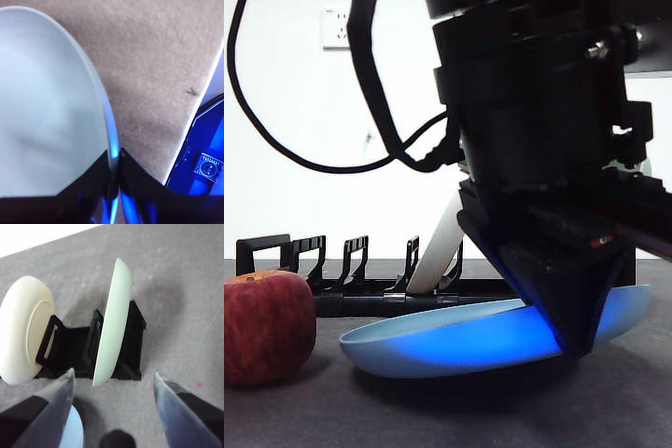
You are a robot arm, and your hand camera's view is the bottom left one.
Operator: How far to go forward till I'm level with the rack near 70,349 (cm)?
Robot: Only counting the approach direction, the rack near 70,349 is forward of the fingertip plane by 29.8 cm.
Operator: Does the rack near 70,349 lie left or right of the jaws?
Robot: Relative to the end effector, the rack near 70,349 falls on the left.
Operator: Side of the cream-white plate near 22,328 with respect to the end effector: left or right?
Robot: The cream-white plate near 22,328 lies to the gripper's left.
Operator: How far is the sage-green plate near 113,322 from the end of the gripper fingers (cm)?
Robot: The distance from the fingertips to the sage-green plate near 113,322 is 11.3 cm.
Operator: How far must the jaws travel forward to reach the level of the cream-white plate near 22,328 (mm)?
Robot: Moving straight along its axis, the tool tip reaches the level of the cream-white plate near 22,328 after 184 mm.
